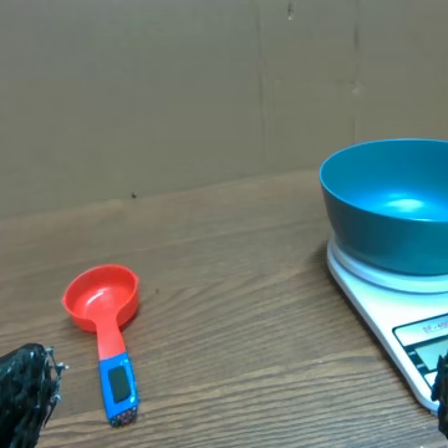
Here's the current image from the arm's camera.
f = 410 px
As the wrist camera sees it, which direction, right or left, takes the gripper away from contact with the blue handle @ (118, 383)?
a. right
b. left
a
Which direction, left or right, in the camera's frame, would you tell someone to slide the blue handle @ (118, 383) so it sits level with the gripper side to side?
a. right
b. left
a
